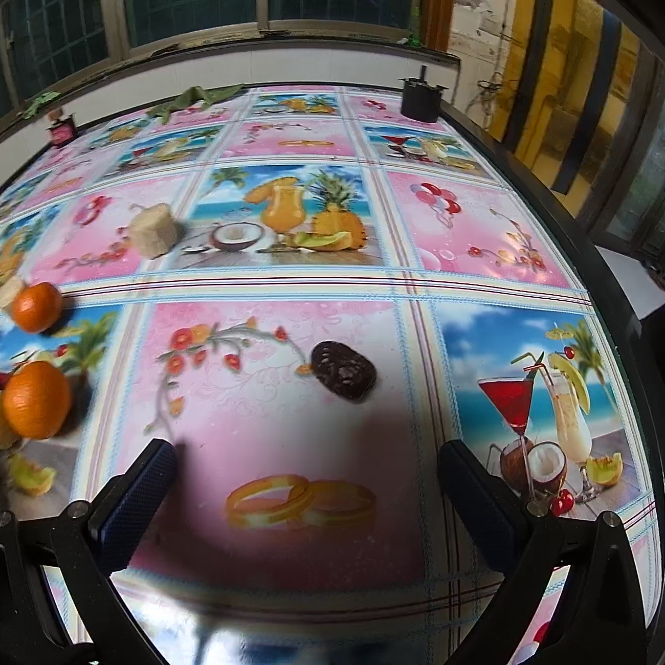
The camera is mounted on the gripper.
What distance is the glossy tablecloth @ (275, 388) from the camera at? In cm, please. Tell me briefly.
The distance between the lens and the glossy tablecloth @ (275, 388) is 13.0 centimetres.
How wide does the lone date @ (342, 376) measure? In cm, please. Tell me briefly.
To grasp the lone date @ (342, 376), the gripper must open about 1.8 centimetres.
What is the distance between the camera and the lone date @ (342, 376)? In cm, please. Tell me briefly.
From the lens, the lone date @ (342, 376) is about 11.6 centimetres away.
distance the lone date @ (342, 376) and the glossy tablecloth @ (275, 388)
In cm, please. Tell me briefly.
The distance from the lone date @ (342, 376) to the glossy tablecloth @ (275, 388) is 3.0 centimetres.
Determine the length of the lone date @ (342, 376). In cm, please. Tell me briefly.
The physical length of the lone date @ (342, 376) comes to roughly 2.9 centimetres.
